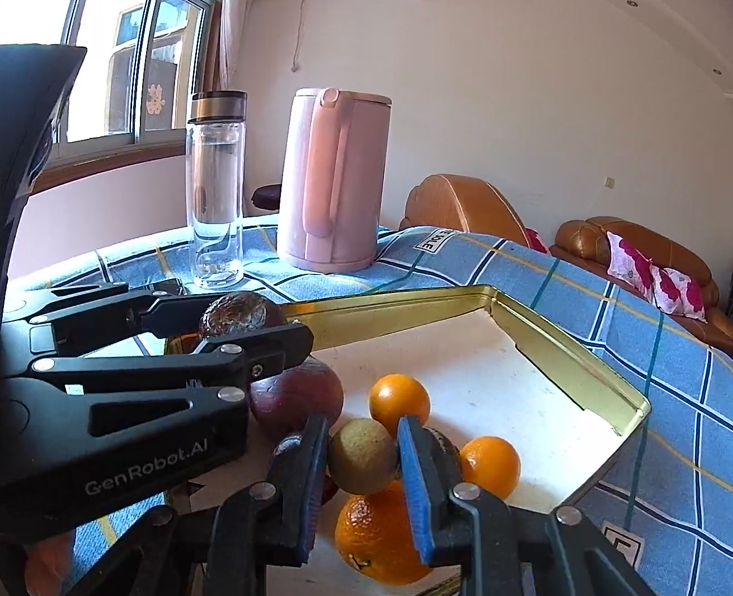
**Question:** Who's farther from the camera here, pixel (496, 67) or pixel (361, 127)?
**Answer:** pixel (496, 67)

**Question:** Give me the depth of pixel (345, 338). I need it in mm.
**Answer:** 269

**Question:** Who is nearer to the camera, pixel (515, 140) or pixel (203, 211)?
**Answer:** pixel (203, 211)

**Question:** Of pixel (117, 253) and pixel (562, 182), is the latter farther from the camera? Reply YES or NO.
**Answer:** YES

**Question:** Judging from the image, how far is pixel (345, 338) from pixel (203, 211) (mm)?
**Answer:** 207

